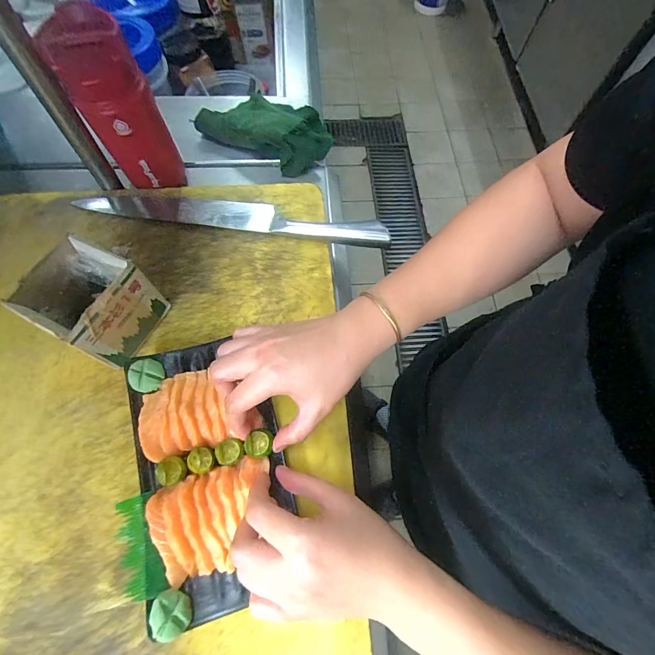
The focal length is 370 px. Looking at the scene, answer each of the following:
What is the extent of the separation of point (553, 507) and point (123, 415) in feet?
1.124

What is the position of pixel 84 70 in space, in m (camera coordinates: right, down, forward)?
(-0.216, -0.229, 0.324)

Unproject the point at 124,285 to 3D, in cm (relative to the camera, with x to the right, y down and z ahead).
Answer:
(-17.3, -3.6, 31.2)

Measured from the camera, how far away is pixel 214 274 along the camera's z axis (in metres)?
0.406

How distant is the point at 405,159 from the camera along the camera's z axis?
1679mm

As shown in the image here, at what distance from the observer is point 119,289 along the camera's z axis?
0.307m

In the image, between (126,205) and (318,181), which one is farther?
(318,181)

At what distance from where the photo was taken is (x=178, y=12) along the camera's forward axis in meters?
0.668

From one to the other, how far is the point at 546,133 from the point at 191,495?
6.707ft

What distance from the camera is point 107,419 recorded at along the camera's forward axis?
34.1 cm

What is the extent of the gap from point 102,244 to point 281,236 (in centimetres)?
20.8

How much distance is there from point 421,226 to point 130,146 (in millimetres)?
1279

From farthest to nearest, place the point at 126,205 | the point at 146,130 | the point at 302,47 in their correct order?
the point at 302,47, the point at 126,205, the point at 146,130

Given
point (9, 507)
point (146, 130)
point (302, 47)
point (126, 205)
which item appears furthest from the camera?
point (302, 47)

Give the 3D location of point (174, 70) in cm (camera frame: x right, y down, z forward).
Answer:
(-27.1, -45.5, 64.5)

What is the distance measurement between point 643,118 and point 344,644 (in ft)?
1.358

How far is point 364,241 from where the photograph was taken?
0.416 metres

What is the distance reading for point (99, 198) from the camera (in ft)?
1.471

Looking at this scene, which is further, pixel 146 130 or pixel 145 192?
pixel 145 192

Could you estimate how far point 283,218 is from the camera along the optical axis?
1.405 ft

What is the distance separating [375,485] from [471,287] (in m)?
0.960

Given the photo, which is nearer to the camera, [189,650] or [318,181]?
[189,650]

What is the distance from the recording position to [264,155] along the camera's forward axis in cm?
48.9
